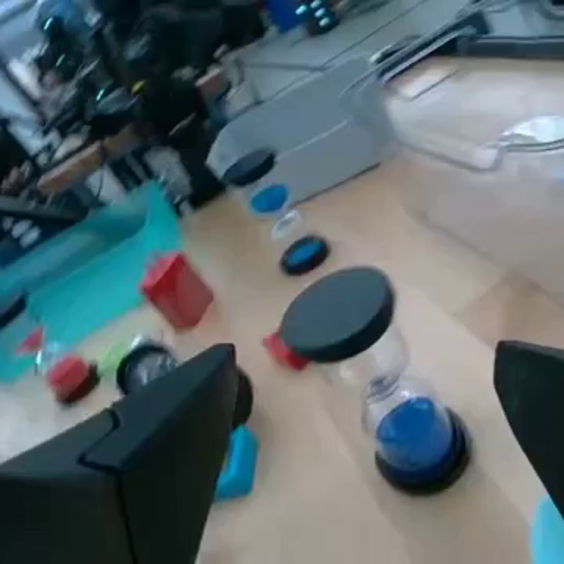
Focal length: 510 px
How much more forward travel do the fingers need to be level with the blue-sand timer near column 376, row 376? ~8.4 cm.
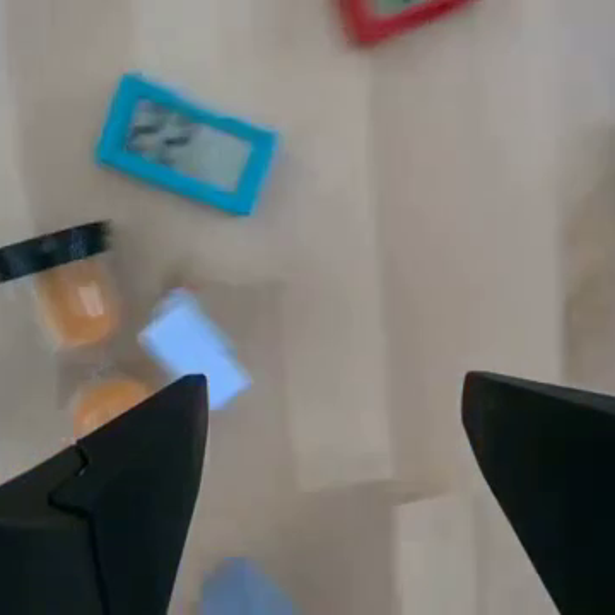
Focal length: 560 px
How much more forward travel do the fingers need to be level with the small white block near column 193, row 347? ~6.4 cm.
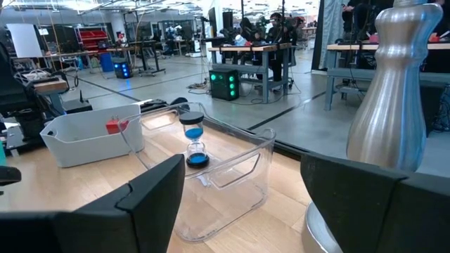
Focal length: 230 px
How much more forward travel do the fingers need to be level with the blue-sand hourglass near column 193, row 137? ~29.4 cm.
